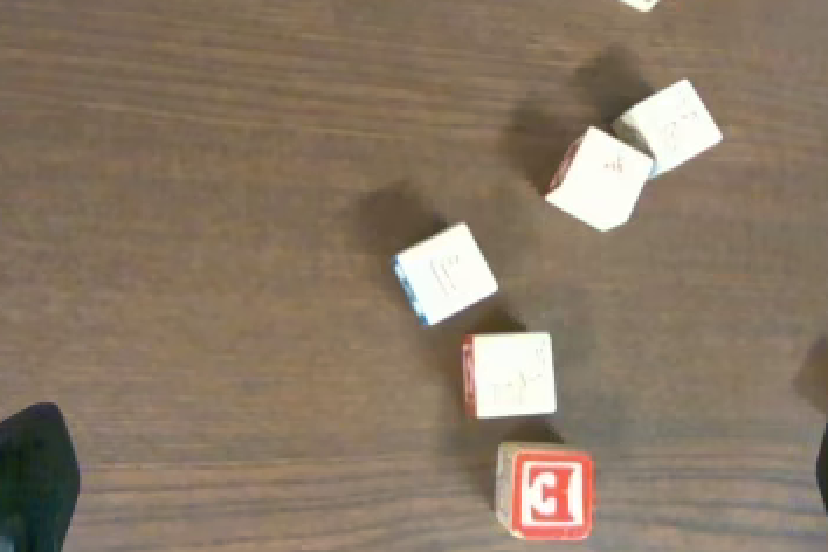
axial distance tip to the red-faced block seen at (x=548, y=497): 13.0 cm
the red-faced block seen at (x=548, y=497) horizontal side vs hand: right
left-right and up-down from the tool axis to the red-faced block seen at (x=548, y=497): right 3.6 cm, down 16.1 cm
